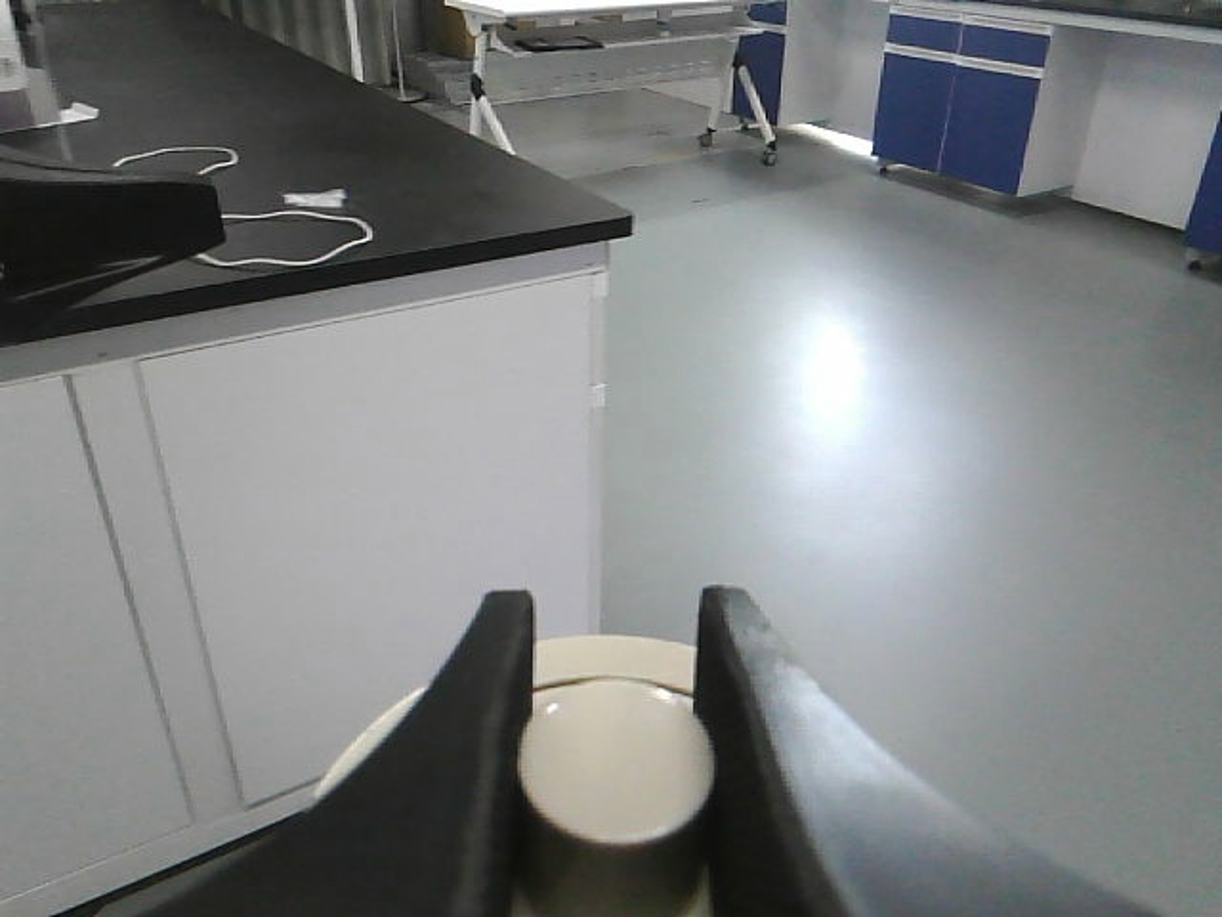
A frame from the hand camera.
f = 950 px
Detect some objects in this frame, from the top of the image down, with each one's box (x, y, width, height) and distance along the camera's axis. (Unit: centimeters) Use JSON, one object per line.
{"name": "blue cabinet", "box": [874, 8, 190, 187], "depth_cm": 376.9}
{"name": "blue cabinet", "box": [1186, 120, 36, 134], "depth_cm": 308.6}

